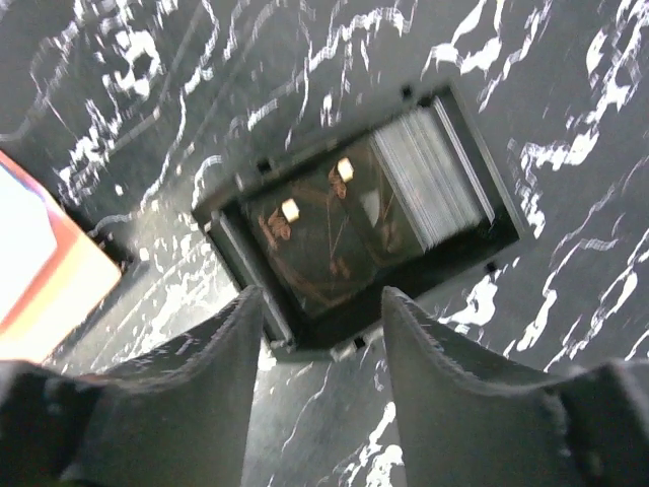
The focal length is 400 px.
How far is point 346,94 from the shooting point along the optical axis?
29.1cm

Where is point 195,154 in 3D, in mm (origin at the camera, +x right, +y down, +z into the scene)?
(-96, -67, 284)

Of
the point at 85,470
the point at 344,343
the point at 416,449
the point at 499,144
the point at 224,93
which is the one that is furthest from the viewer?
the point at 499,144

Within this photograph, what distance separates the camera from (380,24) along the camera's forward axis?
0.951ft

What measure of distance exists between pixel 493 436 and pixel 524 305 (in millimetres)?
299

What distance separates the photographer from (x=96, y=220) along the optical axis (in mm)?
280

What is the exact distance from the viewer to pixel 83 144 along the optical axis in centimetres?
27.5

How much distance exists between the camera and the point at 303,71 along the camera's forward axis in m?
0.287

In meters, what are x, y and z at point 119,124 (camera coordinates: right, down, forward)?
(-0.147, -0.087, 0.276)

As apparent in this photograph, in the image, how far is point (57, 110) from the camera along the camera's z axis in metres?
0.271

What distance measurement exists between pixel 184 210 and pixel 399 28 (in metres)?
0.207

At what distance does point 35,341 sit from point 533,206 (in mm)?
375

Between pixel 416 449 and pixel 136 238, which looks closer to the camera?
pixel 416 449

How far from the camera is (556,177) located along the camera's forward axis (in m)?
0.314

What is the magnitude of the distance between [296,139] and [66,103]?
0.160m

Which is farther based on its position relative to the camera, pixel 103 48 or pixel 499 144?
pixel 499 144

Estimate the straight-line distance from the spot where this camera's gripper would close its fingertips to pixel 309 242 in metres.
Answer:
0.147

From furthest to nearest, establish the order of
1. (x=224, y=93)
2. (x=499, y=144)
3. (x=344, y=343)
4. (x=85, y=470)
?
(x=499, y=144), (x=224, y=93), (x=344, y=343), (x=85, y=470)

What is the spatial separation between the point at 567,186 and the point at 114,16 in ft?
1.180

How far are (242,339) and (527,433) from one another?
0.076 metres

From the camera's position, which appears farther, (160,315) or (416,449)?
(160,315)

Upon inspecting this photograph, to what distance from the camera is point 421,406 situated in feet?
0.286

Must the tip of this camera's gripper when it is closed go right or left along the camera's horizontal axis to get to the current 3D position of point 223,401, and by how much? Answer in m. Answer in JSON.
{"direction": "left", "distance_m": 0.022}

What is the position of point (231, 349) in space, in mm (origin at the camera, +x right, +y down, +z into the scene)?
(-24, 25, 96)

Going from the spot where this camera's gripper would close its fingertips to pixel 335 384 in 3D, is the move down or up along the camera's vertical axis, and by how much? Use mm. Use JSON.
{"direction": "down", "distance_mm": 87}

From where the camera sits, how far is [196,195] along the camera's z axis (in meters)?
0.286

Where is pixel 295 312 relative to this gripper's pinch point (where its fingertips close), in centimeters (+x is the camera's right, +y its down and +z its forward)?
(-2.2, 2.8, 14.3)
